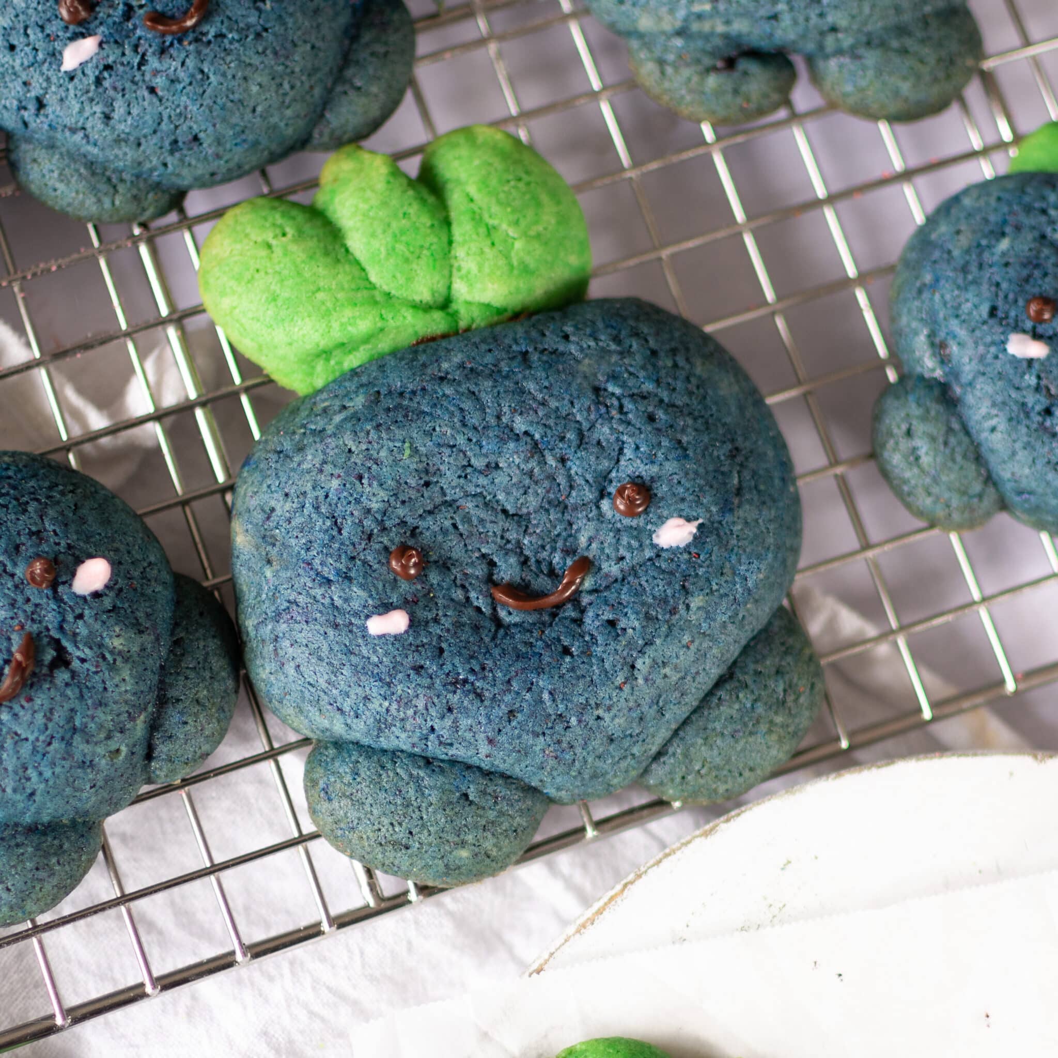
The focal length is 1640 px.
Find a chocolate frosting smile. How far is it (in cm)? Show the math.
Position in the image: (546, 600)
Edges: (499, 604), (590, 567)
Apparent size = sqrt((590 - 499)^2 + (604 - 567)^2) = 98 px
Real size: about 1.2 cm
Depth = focal length * real size / apparent size = 1640 * 1.2 / 98 = 20.1 cm
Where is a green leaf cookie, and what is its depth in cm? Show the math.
Position in the image: (395, 256)
Edges: (205, 304), (580, 208)
Apparent size = sqrt((580 - 205)^2 + (304 - 208)^2) = 387 px
Real size: about 4.8 cm
Depth = focal length * real size / apparent size = 1640 * 4.8 / 387 = 20.3 cm
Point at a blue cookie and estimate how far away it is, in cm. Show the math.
Position in the image: (495, 533)
Edges: (262, 694), (770, 419)
Apparent size = sqrt((770 - 262)^2 + (694 - 419)^2) = 578 px
Real size: about 7.1 cm
Depth = focal length * real size / apparent size = 1640 * 7.1 / 578 = 20.1 cm
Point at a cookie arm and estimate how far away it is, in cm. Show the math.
Position in the image: (193, 686)
Edges: (179, 777), (208, 592)
Apparent size = sqrt((208 - 179)^2 + (777 - 592)^2) = 187 px
Real size: about 2.3 cm
Depth = focal length * real size / apparent size = 1640 * 2.3 / 187 = 20.2 cm
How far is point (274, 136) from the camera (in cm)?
21.0
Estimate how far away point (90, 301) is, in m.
0.232
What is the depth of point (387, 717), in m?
0.199
